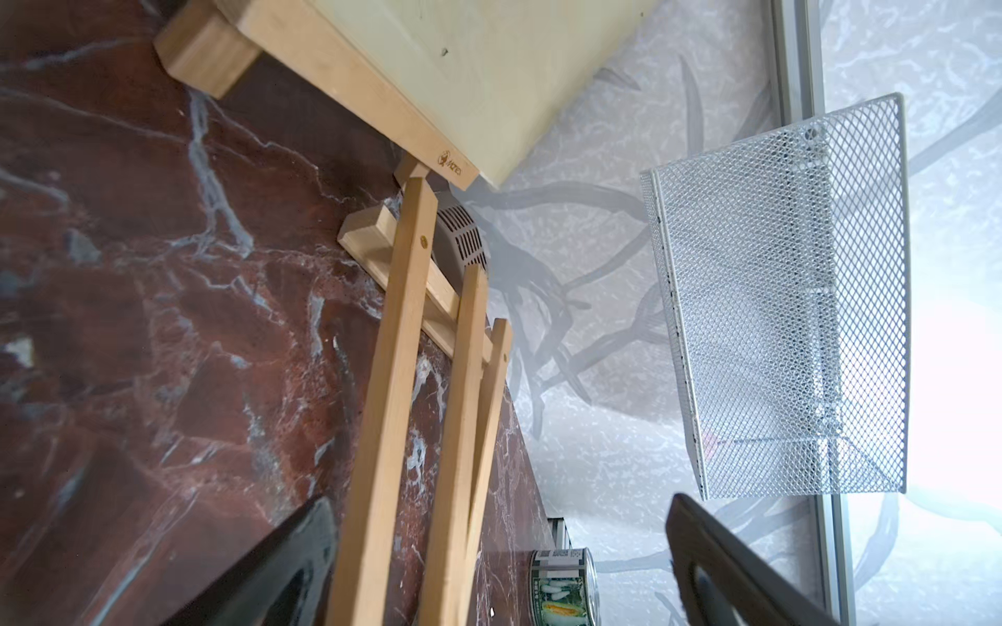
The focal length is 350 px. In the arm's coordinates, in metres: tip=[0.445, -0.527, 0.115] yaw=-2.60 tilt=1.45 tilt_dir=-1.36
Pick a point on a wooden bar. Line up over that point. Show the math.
Wooden bar: at (356, 603)
Going straight down, the gripper lands at: (236, 541)
Offset right in the image ≈ 0.026 m
Offset up in the image ≈ -0.015 m
Image right, in the arm's axes = (cos(yaw), sin(yaw)) = (cos(-2.60), sin(-2.60)) = (-0.857, -0.516)
Image up, in the arm's axes = (-sin(yaw), cos(yaw)) = (0.516, -0.857)
Move = offset right × image right + offset up × image up = 0.026 × (-0.857, -0.516) + (-0.015) × (0.516, -0.857) = (-0.030, -0.001) m
New position = tip + move = (0.445, -0.527) + (-0.030, -0.001) = (0.415, -0.528) m
Distance to move = √((-0.030)² + (-0.001)²) = 0.030 m
Already lined up (within 0.02 m)? 0.030 ≥ 0.02, so no
